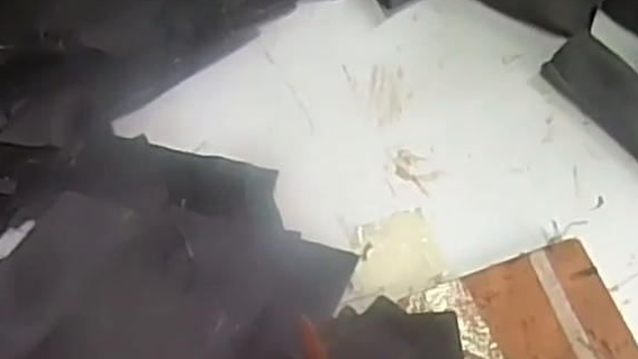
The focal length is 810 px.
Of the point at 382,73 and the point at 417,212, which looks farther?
the point at 382,73

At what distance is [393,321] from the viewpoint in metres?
0.409

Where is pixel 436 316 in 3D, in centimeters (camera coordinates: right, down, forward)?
(6.0, 7.0, 41.3)

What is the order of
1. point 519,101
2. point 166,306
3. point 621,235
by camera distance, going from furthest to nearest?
point 519,101, point 621,235, point 166,306

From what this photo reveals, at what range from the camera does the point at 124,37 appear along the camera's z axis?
0.498 m

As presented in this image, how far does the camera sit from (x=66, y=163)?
485 mm

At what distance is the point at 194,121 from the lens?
509 mm

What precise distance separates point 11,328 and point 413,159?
235 millimetres

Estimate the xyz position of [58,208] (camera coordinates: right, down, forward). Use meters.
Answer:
(-0.142, 0.015, 0.457)

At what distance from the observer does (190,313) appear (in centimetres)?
40.1

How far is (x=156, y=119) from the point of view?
508mm

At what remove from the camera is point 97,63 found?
49.2 cm

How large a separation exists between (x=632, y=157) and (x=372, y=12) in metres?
0.194

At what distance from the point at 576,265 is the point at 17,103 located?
32.9cm

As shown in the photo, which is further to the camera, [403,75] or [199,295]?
[403,75]

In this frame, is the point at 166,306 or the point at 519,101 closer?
the point at 166,306

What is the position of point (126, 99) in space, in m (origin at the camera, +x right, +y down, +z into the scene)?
(-0.117, -0.049, 0.504)

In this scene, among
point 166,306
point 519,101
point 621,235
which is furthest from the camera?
point 519,101

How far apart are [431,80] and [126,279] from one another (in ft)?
0.738

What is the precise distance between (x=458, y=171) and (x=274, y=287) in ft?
0.445

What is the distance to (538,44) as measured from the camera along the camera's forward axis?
0.510 meters

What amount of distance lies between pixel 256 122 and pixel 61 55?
120 millimetres

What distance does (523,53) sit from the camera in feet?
1.678
